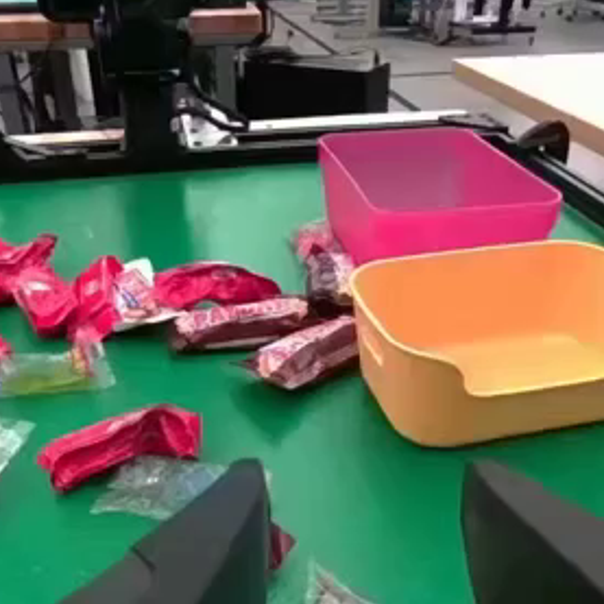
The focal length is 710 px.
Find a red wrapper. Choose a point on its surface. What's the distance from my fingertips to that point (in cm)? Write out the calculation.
Where the fingertips would meet: pixel (362, 504), depth ≈ 10.9 cm
Red wrapper: pixel (155, 430), depth ≈ 33.3 cm
Ahead = object depth − fingertip depth = 33.3 − 10.9 = 22.4 cm
Right of the fingertips ≈ -7.5 cm
Down from the fingertips ≈ 0.3 cm
Total distance = √(ahead² + right² + down²) = √(22.4² + (-7.5)² + 0.3²) = 23.6 cm
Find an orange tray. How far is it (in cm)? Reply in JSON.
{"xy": [520, 332], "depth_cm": 41.9}
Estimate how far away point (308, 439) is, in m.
0.352
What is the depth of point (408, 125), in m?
0.772
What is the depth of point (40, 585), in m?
0.277
